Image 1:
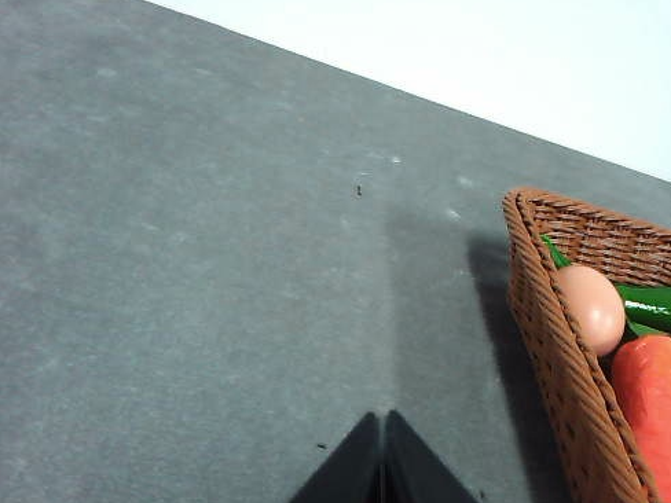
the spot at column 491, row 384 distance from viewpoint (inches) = 13.1
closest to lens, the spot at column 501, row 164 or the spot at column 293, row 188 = spot at column 293, row 188
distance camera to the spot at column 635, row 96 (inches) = 27.7
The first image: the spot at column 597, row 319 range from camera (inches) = 13.1
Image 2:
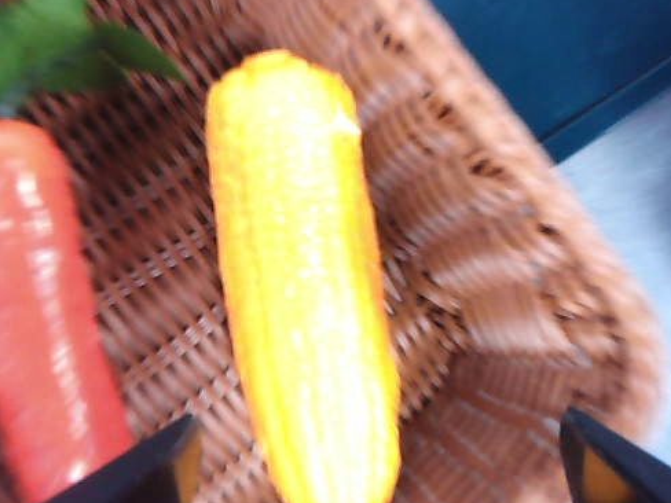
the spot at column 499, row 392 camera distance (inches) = 7.5
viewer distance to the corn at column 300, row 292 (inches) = 6.5
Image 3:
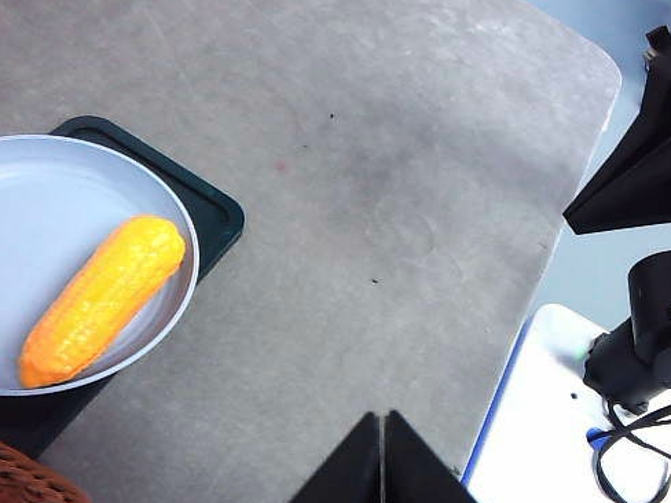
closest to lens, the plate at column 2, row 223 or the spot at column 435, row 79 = plate at column 2, row 223
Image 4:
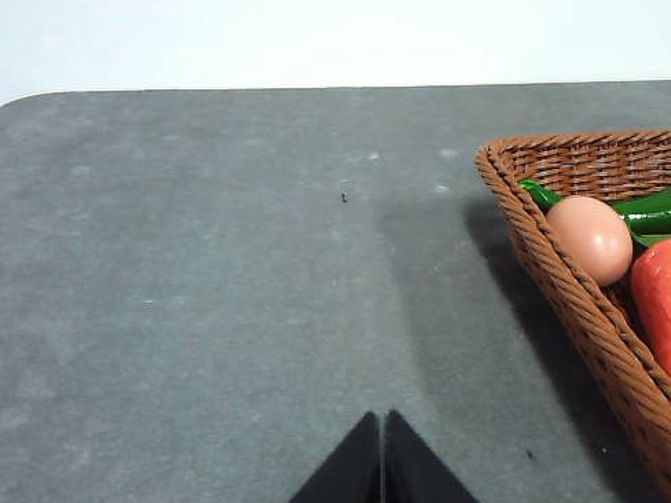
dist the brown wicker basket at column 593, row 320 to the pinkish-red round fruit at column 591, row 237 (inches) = 3.8
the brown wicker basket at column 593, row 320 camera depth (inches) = 9.4
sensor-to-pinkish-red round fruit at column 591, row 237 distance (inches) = 12.7
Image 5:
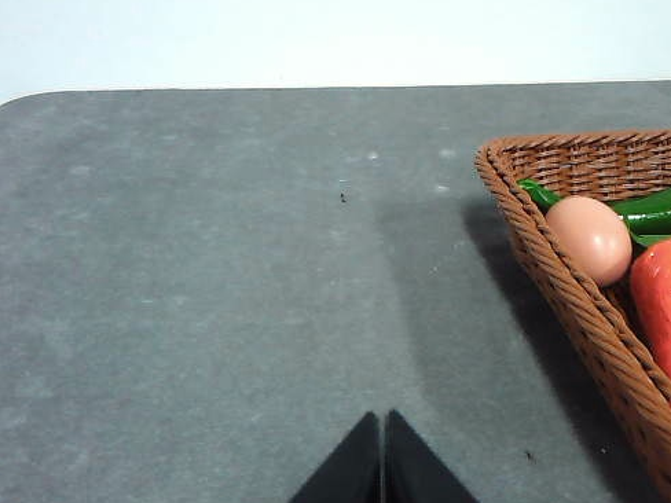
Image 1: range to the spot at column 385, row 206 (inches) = 18.5
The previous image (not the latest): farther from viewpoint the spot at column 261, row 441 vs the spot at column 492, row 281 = spot at column 492, row 281
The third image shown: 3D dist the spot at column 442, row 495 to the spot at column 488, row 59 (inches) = 28.9
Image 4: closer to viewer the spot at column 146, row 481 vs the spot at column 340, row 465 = spot at column 340, row 465
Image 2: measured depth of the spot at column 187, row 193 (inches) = 8.3
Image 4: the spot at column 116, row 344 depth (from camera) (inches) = 13.3
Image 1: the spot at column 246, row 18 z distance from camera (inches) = 27.2
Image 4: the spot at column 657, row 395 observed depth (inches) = 7.9
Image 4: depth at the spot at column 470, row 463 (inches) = 10.2
